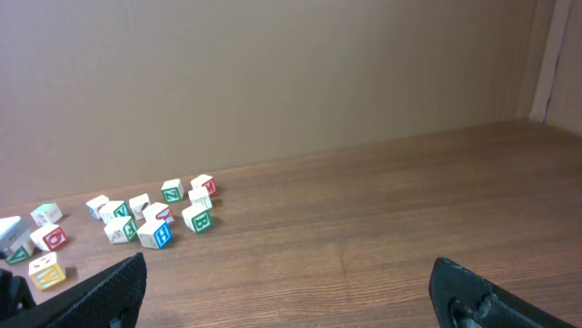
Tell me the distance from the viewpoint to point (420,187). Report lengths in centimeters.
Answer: about 46.3 centimeters
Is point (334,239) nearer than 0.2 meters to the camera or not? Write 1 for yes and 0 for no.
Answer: 0
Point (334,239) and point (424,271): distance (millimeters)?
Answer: about 112 millimeters
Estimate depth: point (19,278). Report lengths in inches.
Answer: about 11.1 inches
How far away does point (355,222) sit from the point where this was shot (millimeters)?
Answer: about 408 millimeters
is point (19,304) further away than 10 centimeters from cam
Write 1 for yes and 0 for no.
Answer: 1
